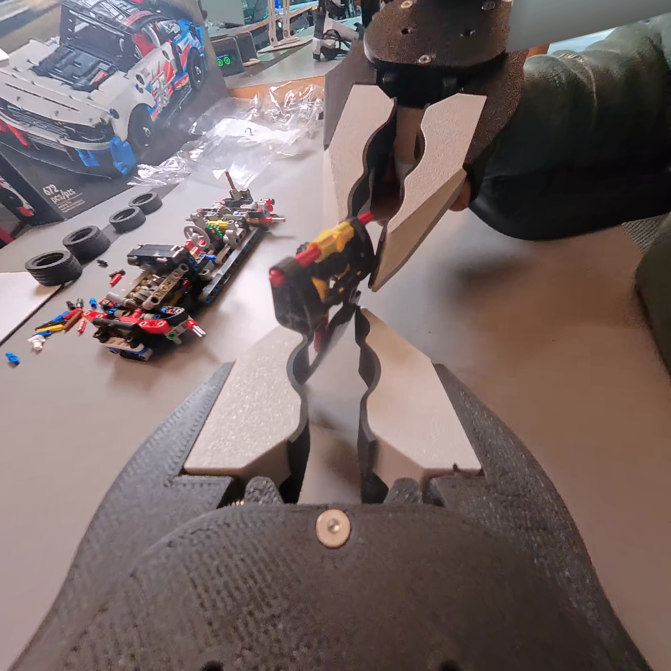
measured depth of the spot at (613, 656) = 4 centimeters
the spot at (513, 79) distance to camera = 13 centimeters
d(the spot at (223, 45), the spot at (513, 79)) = 84 centimeters
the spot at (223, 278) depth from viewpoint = 28 centimeters
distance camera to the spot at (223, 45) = 66 centimeters
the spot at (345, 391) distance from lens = 19 centimeters
